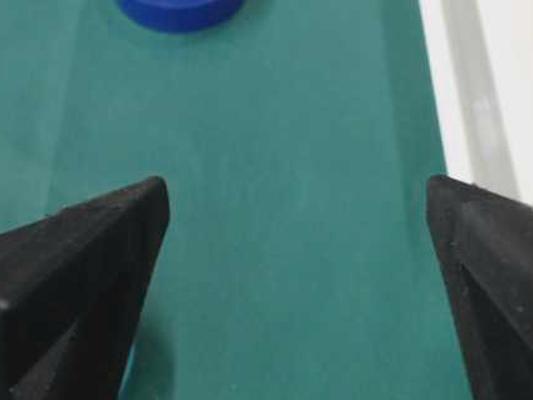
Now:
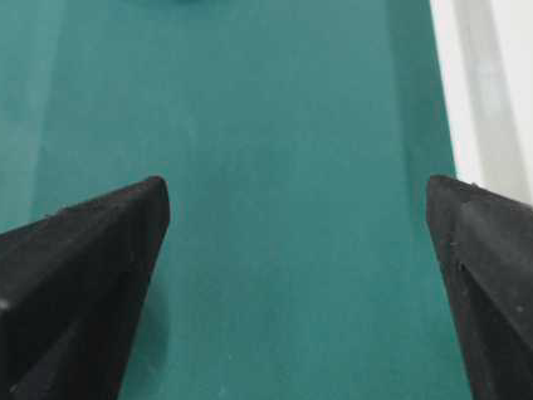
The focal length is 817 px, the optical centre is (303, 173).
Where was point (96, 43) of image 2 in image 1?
[104, 83]
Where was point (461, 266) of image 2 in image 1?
on the gripper
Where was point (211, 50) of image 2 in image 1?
[215, 89]
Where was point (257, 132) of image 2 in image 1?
[259, 167]
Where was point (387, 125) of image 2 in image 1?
[386, 159]
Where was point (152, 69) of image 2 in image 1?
[158, 108]
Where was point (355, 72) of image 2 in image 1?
[354, 108]
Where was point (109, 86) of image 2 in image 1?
[117, 124]
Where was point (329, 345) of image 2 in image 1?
[331, 374]
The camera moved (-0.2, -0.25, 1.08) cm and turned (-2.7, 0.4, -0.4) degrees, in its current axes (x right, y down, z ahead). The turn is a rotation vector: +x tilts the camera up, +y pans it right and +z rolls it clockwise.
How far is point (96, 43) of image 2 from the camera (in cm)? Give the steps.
Same point in image 1: (104, 83)
Lens distortion: small
Corrected for the turn = (104, 83) rotated by (2.7, -0.4, 0.4) degrees = (97, 42)
Disparity in x = 97 - 96 = 1 px, too small to triangulate
Depth ≈ 38.4 cm
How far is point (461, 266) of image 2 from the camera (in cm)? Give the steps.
Same point in image 1: it moves with the camera, so can't triangulate
Depth ≈ 13.8 cm
